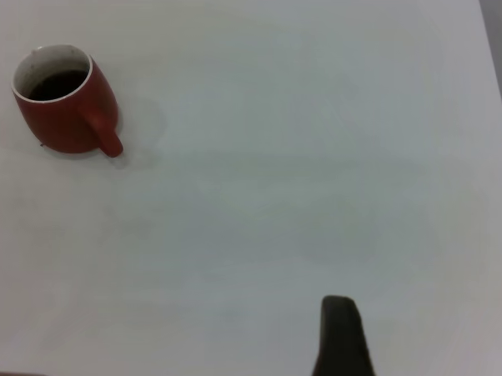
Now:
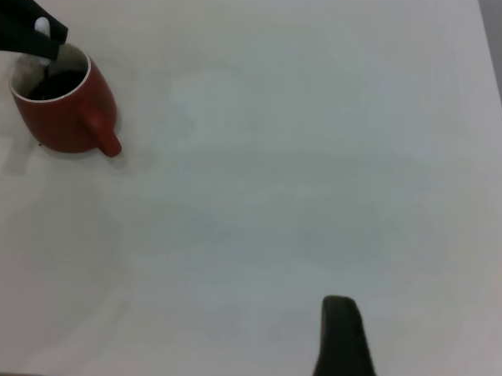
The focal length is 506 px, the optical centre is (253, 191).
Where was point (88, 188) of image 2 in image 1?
[90, 189]
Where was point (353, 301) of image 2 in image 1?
[352, 301]
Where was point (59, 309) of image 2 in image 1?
[60, 309]
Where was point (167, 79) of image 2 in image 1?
[168, 80]
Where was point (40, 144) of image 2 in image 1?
[42, 144]
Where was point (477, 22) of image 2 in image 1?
[478, 23]
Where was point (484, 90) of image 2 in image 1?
[484, 91]
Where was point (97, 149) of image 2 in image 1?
[98, 150]
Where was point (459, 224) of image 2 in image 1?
[458, 225]
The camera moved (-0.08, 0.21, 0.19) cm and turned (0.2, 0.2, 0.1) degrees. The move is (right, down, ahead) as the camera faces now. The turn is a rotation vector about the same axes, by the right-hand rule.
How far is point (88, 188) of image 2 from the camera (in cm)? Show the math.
Same point in image 1: (90, 189)
Lens distortion: small
Corrected for the turn = (90, 189) rotated by (-0.2, -0.2, -0.1) degrees = (88, 191)
Parallax in y = 191 - 188 = 3 px, too small to triangulate
Estimated depth ≈ 53.4 cm
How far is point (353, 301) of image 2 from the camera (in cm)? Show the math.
Same point in image 1: (352, 301)
Lens distortion: small
Corrected for the turn = (352, 301) rotated by (-0.2, -0.2, -0.1) degrees = (350, 303)
Parallax in x = 350 - 353 = -3 px, too small to triangulate
Estimated depth ≈ 47.8 cm
